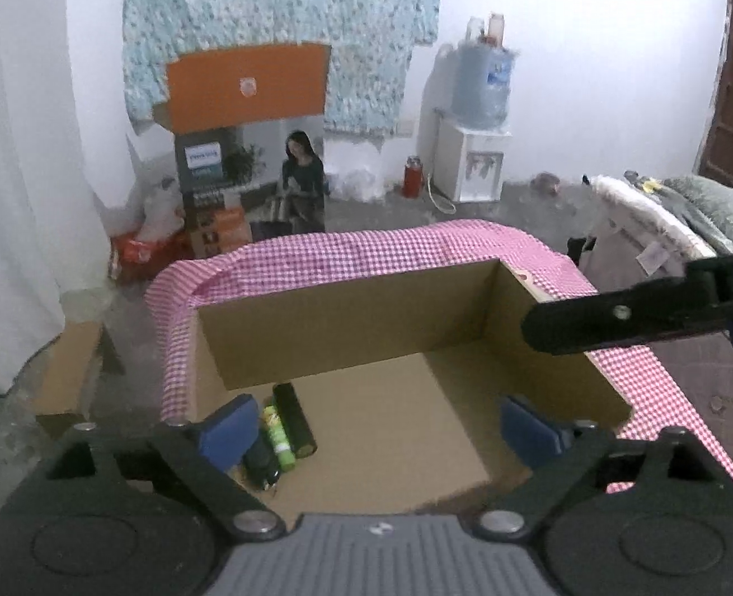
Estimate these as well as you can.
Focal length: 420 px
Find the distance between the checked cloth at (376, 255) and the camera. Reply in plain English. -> Its depth is about 592 mm.
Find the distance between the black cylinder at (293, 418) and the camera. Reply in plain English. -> Its depth is about 376 mm.
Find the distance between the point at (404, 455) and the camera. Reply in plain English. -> Its depth is about 365 mm.
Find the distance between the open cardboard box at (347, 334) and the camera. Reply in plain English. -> Its depth is about 422 mm.
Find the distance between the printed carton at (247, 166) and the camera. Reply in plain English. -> Its depth is about 1162 mm.
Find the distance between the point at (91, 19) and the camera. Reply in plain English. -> Its depth is about 1106 mm.
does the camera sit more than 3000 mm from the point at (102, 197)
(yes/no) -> no
